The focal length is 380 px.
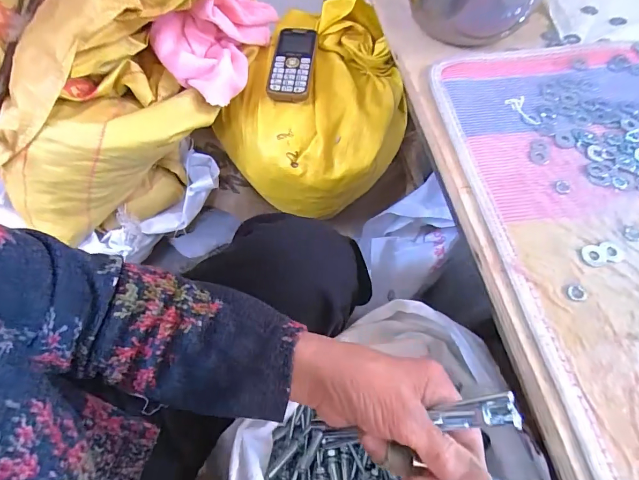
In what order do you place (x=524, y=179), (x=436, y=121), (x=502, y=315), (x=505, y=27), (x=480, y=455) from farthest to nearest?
(x=505, y=27)
(x=436, y=121)
(x=524, y=179)
(x=502, y=315)
(x=480, y=455)

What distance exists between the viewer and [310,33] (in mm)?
531

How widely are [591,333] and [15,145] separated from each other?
0.60 m

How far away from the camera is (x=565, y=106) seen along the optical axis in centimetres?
43.5

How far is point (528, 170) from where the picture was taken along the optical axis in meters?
0.38

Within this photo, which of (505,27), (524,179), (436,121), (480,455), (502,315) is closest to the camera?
(480,455)

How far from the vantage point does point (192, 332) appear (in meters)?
0.29

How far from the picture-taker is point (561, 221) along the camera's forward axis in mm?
357

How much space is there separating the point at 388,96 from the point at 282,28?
0.623 ft

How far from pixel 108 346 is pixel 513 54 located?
53.8cm

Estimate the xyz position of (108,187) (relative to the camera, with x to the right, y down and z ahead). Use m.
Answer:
(-0.282, -0.070, 0.487)

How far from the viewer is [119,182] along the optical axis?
49.0 centimetres

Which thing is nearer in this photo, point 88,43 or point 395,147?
point 88,43

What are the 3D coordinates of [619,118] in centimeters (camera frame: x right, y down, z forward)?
(32.4, -13.3, 42.3)

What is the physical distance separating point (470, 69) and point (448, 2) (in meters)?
0.11

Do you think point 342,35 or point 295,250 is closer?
point 295,250

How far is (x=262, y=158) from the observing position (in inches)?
20.06

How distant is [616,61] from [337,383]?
20.27 inches

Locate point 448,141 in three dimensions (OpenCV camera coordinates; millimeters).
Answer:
(135, -105, 404)

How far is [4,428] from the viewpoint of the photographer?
0.21 meters

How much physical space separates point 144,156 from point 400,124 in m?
0.35

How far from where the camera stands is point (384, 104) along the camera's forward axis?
0.55 m

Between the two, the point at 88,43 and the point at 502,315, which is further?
the point at 88,43
